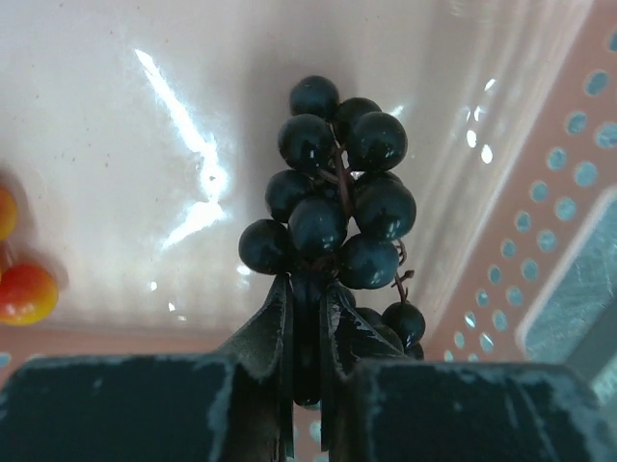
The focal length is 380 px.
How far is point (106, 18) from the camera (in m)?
0.13
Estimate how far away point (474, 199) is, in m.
0.18
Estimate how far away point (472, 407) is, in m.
0.03
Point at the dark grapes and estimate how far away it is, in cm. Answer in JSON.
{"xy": [332, 207], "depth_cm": 11.8}
